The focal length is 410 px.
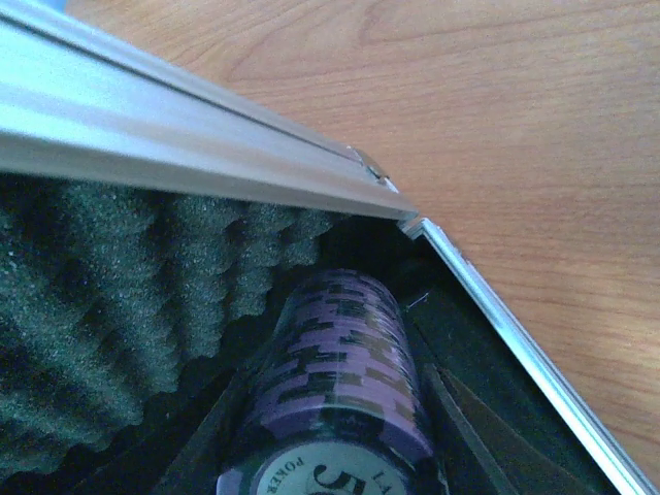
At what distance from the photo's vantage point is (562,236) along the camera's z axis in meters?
0.153

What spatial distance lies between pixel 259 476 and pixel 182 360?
0.111 meters

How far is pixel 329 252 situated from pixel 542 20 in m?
0.133

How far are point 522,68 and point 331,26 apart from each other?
0.114m

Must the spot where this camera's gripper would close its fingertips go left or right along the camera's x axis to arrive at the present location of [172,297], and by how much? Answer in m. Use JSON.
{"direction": "left", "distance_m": 0.048}

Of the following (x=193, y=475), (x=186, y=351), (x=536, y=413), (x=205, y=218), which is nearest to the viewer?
(x=193, y=475)

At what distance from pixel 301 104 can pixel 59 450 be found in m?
0.206

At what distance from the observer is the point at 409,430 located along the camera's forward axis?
6.9 cm

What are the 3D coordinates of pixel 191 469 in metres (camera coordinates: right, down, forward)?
(-0.022, 0.034, 0.062)

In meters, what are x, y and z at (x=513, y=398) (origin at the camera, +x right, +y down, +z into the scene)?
(0.064, 0.054, 0.141)

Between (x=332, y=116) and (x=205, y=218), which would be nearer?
(x=205, y=218)

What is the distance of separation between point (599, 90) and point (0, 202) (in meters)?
0.186

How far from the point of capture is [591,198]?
149 millimetres

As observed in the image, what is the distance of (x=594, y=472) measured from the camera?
0.124 metres

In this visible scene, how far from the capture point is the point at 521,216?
0.162 meters

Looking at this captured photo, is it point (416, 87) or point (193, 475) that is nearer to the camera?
point (193, 475)

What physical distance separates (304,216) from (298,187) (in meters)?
0.054

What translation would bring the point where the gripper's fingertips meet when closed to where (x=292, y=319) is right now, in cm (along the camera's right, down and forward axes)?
(-1.1, -1.5, 1.2)

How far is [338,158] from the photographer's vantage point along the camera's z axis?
11.9 centimetres

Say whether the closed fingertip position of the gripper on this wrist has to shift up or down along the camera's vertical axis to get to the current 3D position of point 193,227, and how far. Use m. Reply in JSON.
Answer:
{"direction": "up", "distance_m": 0.039}

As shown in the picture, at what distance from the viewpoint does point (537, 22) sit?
168mm

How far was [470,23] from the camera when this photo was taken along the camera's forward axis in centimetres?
18.5

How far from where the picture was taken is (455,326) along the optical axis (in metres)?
0.159

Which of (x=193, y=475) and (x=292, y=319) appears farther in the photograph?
(x=292, y=319)

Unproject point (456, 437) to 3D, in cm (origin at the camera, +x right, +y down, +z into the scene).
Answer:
(2.1, 3.3, 6.9)

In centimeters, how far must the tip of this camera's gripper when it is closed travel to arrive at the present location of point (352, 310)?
2.0

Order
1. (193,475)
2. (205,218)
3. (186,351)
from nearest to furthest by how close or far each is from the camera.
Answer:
(193,475)
(205,218)
(186,351)
